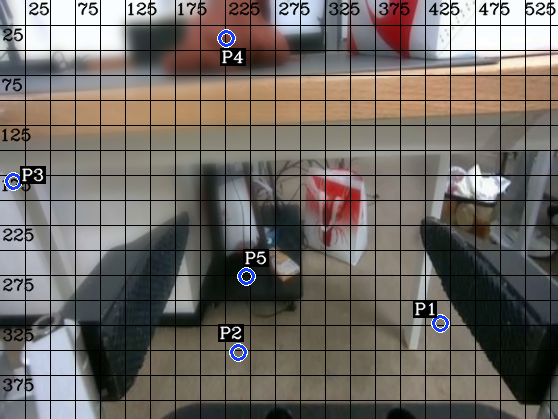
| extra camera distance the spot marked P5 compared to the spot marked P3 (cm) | 33.2 |
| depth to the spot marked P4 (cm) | 25.9 |
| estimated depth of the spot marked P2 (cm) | 104.8 |
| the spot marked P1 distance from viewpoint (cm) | 108.5 |
